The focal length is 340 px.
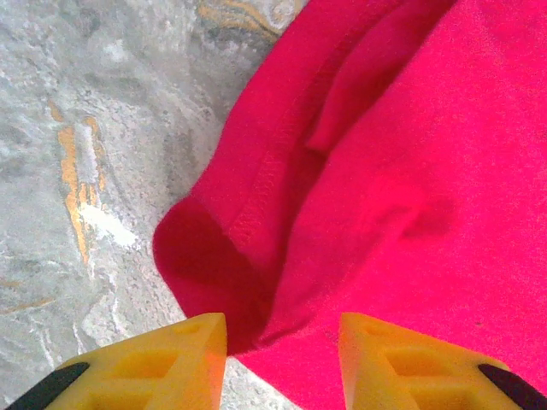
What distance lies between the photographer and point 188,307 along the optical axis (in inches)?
4.62

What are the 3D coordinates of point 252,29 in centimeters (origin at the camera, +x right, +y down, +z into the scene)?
(-0.8, -5.3, 10.0)

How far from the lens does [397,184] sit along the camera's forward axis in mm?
115

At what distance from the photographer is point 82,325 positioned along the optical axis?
131 millimetres

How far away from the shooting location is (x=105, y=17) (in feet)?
0.312

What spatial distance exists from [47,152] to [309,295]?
9.9cm

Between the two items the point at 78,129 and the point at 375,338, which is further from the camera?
the point at 78,129

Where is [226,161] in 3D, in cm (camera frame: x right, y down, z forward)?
(-1.7, -1.5, 11.1)

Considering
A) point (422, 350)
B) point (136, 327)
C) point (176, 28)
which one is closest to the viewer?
point (422, 350)

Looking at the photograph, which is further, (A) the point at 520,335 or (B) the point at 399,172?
(A) the point at 520,335

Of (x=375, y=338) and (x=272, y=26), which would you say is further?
(x=272, y=26)

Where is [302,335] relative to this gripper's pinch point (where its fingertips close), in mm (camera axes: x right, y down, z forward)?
(8, 15, 37)

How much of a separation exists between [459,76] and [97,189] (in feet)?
0.407

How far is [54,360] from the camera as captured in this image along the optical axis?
0.446ft

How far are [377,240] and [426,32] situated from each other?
68 mm

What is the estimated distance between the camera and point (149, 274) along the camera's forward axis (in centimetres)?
12.7

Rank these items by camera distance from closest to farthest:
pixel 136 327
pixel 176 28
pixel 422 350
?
pixel 422 350
pixel 176 28
pixel 136 327

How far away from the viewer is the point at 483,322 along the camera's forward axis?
148 millimetres

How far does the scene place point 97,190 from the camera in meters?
0.113

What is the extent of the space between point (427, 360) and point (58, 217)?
119mm

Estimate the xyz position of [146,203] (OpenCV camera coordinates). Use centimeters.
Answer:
(-4.6, -0.1, 11.6)

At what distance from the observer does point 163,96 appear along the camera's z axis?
0.104 m

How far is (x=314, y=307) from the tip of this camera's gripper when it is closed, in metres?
0.029

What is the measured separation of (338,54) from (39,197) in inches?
4.29

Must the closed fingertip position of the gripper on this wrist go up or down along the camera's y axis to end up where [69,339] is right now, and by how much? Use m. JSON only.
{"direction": "down", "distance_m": 0.019}

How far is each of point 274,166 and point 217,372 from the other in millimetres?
64

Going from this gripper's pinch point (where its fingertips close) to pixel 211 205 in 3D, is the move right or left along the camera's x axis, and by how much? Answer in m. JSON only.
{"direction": "left", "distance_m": 0.024}
